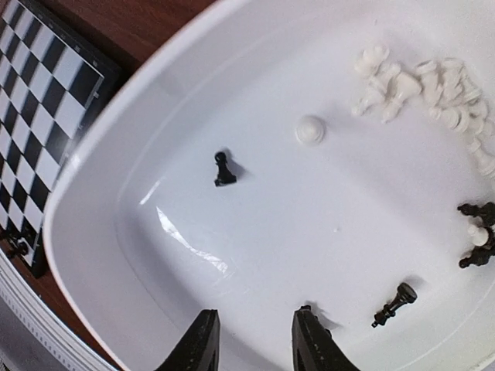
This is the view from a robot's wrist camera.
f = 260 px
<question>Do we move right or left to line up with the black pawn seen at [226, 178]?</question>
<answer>Left, I think.</answer>
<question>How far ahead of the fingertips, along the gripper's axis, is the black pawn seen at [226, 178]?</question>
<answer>106 mm forward.</answer>
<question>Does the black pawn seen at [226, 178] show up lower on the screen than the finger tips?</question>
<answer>No.</answer>
